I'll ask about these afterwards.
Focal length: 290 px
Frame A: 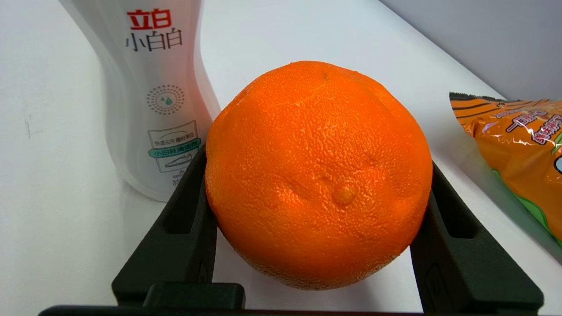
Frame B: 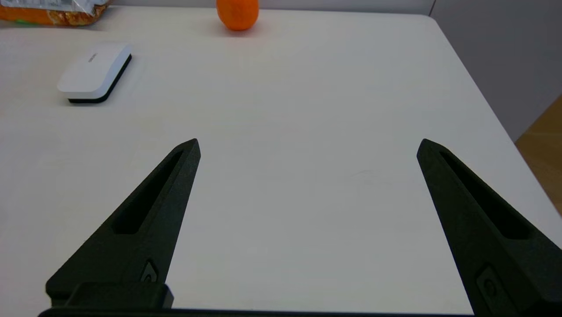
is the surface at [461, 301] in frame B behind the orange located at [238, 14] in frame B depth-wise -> No.
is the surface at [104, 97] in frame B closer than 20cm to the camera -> No.
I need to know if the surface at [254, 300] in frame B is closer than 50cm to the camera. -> Yes.
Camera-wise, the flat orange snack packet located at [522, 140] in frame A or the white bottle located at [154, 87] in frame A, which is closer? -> It's the white bottle.
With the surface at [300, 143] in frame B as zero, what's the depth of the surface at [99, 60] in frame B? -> 7.6cm more distance.
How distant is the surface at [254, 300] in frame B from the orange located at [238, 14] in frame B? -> It's about 48.5cm.
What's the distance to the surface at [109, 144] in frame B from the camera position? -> The surface at [109, 144] in frame B sits about 35.9cm away.
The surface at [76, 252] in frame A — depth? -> Looks like 13.5cm.
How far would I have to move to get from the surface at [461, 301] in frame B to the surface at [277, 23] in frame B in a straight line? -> I get 57.4cm.
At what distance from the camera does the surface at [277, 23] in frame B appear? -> Its depth is about 59.5cm.
